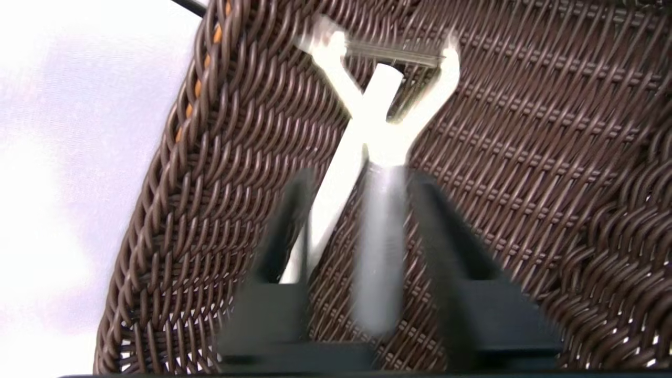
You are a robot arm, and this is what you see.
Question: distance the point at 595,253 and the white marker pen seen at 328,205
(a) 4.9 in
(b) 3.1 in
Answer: (a) 4.9 in

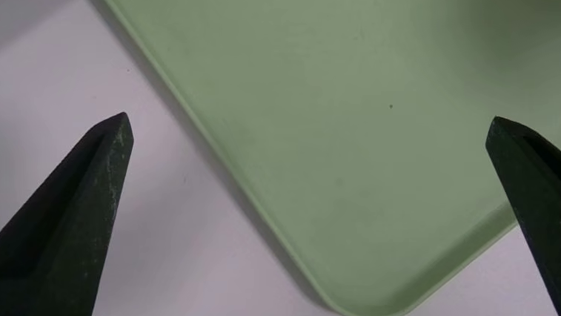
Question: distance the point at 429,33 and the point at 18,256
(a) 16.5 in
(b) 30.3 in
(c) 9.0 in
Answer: (c) 9.0 in

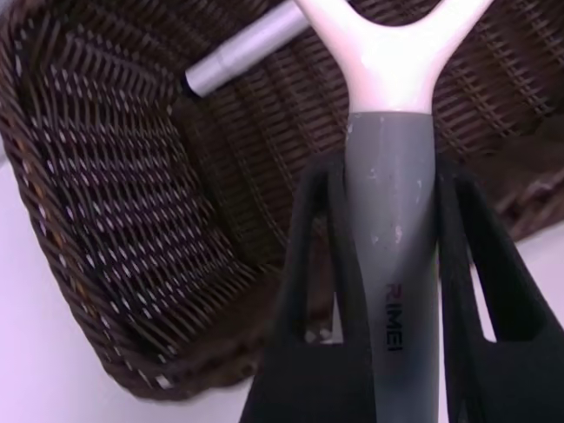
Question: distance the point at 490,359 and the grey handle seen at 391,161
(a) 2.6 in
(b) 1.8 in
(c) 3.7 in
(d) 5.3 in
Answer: (b) 1.8 in

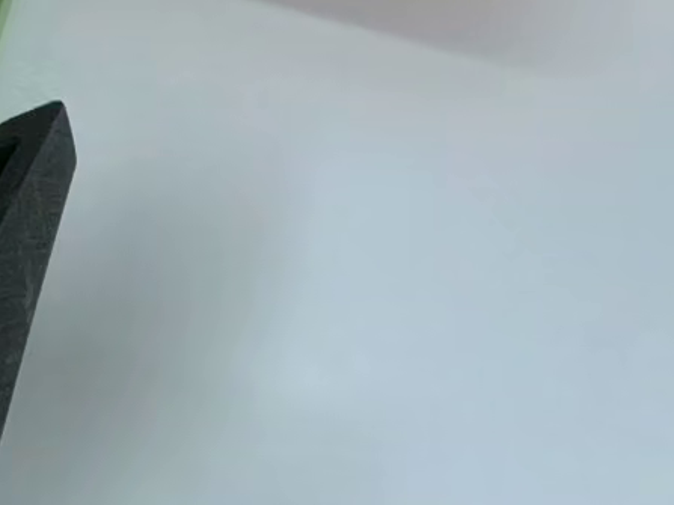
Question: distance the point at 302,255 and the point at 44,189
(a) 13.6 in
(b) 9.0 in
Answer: (b) 9.0 in

